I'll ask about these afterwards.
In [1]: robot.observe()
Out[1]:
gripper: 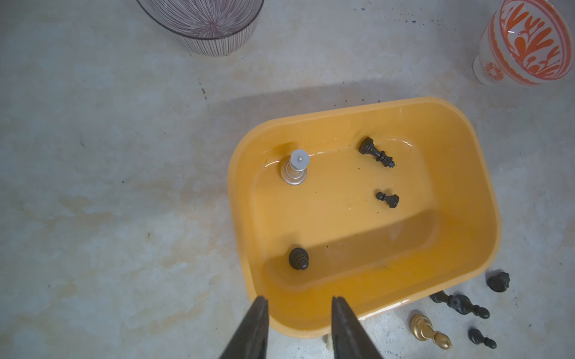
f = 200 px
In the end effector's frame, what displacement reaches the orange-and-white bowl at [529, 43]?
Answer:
It's 327 millimeters to the right, 131 millimeters up and 270 millimeters forward.
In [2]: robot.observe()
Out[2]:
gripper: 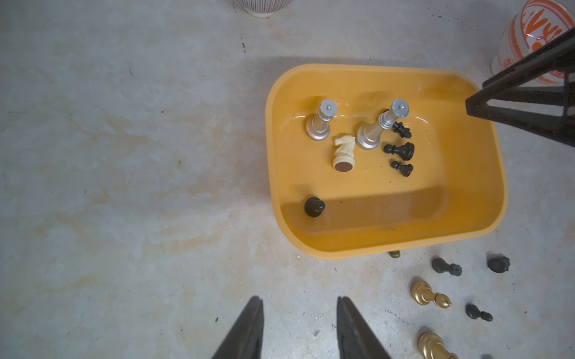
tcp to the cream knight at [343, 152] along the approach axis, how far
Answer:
160 millimeters in the pointing direction.
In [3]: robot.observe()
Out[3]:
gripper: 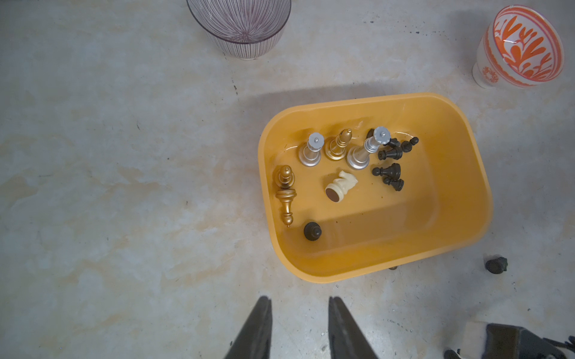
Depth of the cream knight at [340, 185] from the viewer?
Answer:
Maybe 245 millimeters.
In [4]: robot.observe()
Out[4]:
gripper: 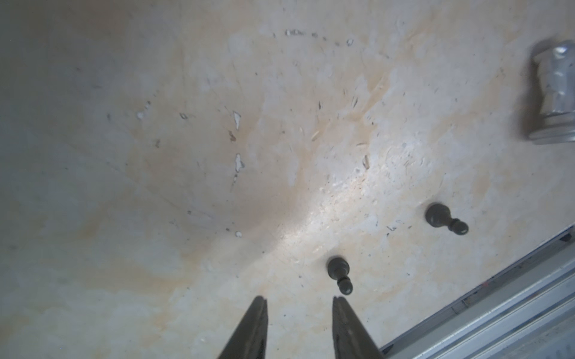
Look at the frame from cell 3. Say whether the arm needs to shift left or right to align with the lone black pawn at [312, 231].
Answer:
Confirmed: right.
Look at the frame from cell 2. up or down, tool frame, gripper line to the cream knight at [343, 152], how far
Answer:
Move 18 millimeters up.
